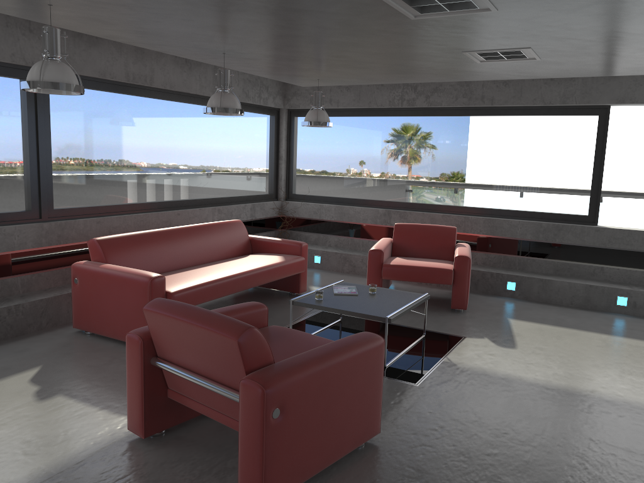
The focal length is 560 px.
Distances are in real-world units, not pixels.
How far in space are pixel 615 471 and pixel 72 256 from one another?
17.0 ft

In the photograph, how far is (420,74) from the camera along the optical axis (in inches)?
241

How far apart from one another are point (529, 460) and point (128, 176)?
5.23 metres

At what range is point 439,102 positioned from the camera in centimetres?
775

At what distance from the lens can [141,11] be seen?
3.78 metres

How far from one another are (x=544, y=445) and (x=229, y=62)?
14.9ft

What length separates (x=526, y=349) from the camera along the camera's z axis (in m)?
5.21

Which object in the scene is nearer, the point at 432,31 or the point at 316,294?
the point at 432,31

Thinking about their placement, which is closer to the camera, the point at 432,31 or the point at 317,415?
the point at 317,415

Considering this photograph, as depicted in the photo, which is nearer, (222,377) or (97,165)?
(222,377)

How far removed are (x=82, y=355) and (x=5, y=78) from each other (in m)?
2.70

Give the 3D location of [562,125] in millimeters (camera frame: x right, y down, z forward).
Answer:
(3106, -1498, 7201)

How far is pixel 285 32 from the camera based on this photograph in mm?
4264

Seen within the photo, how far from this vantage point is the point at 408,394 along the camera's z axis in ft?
13.5

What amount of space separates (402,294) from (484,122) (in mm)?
3463

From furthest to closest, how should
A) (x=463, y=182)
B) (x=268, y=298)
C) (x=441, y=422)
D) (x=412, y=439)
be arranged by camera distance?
(x=463, y=182)
(x=268, y=298)
(x=441, y=422)
(x=412, y=439)

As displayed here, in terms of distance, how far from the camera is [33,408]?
3684 millimetres

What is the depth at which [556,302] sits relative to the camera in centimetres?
694

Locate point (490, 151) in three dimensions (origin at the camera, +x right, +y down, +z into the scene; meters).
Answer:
(2.32, -1.24, 7.68)

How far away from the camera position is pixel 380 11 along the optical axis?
3568 mm

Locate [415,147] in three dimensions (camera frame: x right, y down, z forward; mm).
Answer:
(1372, -1381, 8194)

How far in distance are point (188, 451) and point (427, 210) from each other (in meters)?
5.67

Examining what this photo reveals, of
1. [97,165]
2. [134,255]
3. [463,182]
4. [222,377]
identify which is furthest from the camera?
[463,182]
